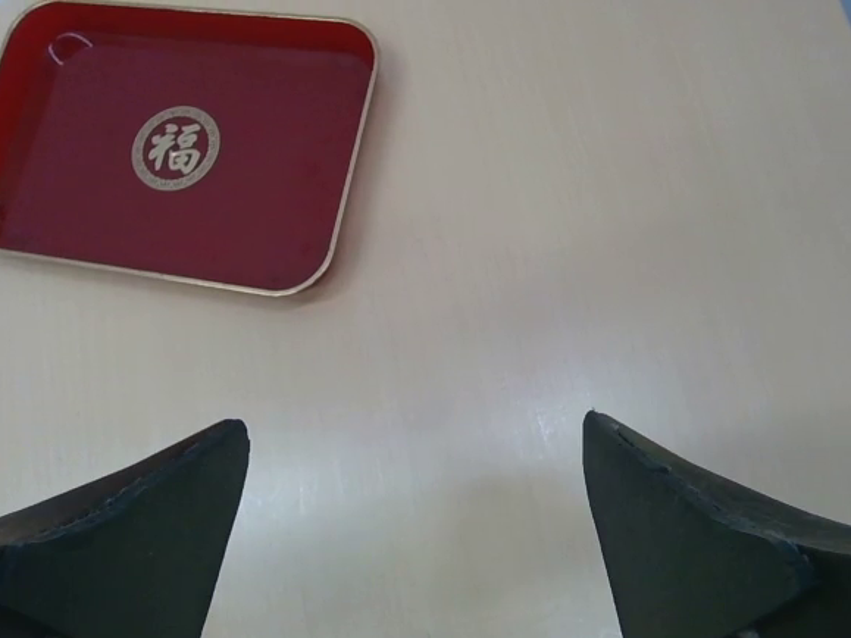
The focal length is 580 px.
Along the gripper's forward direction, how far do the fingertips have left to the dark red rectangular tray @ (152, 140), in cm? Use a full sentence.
The fingertips would come level with the dark red rectangular tray @ (152, 140) after a forward move of 24.0 centimeters.

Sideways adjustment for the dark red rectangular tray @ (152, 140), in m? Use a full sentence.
The lateral move that lines the hand up with the dark red rectangular tray @ (152, 140) is 0.162 meters left.

